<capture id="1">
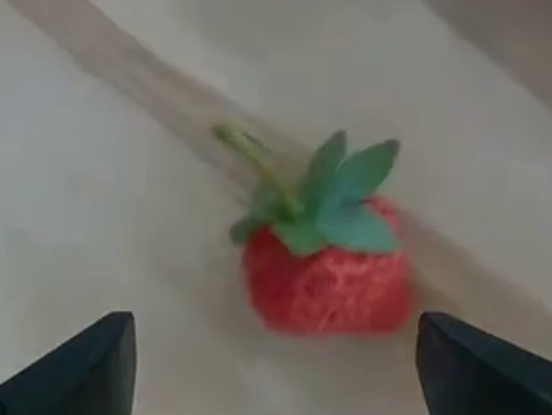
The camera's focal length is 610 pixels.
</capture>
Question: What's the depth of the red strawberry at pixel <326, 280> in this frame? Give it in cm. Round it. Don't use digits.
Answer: Eleven centimetres

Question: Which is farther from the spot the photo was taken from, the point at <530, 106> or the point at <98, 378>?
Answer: The point at <530, 106>

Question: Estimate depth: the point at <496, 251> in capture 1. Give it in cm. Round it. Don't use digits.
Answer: Thirteen centimetres

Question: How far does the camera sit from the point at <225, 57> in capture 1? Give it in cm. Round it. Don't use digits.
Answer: Fourteen centimetres

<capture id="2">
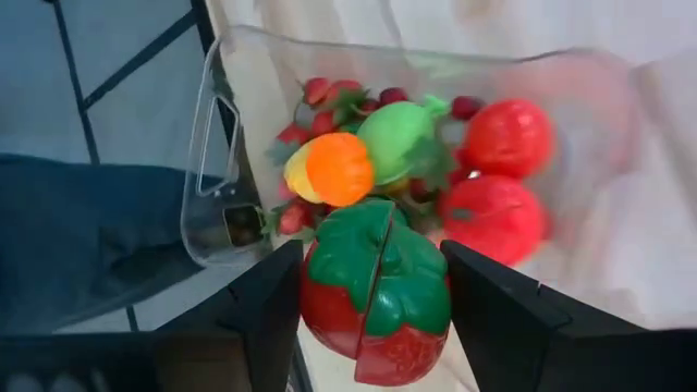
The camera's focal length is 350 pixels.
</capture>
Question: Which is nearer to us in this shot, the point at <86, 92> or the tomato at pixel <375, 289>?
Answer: The tomato at pixel <375, 289>

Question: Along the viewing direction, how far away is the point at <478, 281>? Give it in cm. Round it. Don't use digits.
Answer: Eight centimetres

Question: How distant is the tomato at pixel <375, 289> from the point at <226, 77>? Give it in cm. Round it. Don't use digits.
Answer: Thirty-six centimetres

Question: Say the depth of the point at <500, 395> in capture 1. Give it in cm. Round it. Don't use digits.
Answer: Eight centimetres

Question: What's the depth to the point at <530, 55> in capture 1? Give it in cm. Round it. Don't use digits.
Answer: Thirteen centimetres

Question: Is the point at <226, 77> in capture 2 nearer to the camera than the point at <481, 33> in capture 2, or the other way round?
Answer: The point at <481, 33> in capture 2

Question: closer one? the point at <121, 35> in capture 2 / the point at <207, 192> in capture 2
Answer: The point at <207, 192> in capture 2

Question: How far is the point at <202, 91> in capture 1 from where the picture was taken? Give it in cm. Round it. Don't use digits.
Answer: Fourteen centimetres

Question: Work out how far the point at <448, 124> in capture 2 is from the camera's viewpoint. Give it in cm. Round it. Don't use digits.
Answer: Twenty-five centimetres

